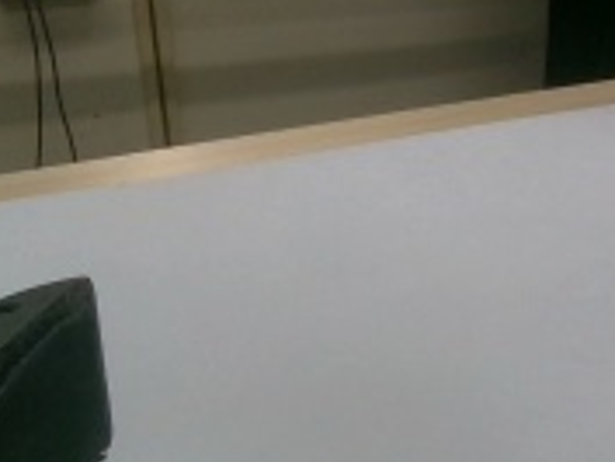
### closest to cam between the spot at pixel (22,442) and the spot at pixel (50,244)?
The closer one is the spot at pixel (22,442).

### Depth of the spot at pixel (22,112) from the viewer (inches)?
Looks like 56.3 inches.

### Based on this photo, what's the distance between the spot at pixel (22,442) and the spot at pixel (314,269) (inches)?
It comes to 10.2 inches.

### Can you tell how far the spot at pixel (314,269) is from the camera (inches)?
13.1 inches from the camera.

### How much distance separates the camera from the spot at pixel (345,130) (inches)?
21.7 inches, roughly.

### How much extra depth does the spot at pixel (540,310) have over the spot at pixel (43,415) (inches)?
by 8.6 inches

